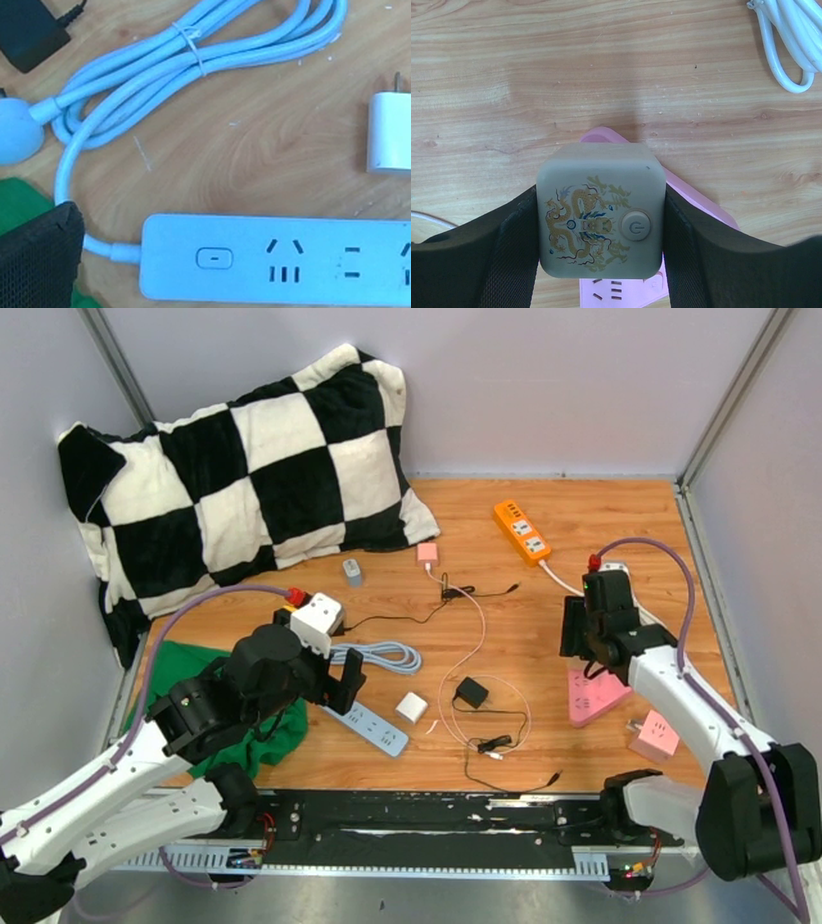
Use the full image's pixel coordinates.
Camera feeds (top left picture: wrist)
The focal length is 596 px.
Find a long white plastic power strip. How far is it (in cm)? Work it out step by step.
Position in the image: (311, 260)
Opposite edges: (292, 304), (294, 217)
Apparent size = √((294 − 292)² + (304 − 217)²) = 87 px
Actual size ≈ 4.4 cm
Depth = focal length × actual size ÷ apparent size = 596 × 4.4 ÷ 87 = 30.1 cm
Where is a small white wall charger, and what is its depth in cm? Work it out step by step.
Position in the image: (410, 131)
Opposite edges: (407, 174), (410, 93)
Apparent size = √((410 − 407)² + (174 − 93)²) = 81 px
Actual size ≈ 4.4 cm
Depth = focal length × actual size ÷ apparent size = 596 × 4.4 ÷ 81 = 32.4 cm
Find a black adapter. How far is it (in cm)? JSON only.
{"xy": [15, 15], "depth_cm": 32.4}
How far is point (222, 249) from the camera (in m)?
0.304
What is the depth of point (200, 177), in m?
0.338
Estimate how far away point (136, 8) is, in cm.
35.3
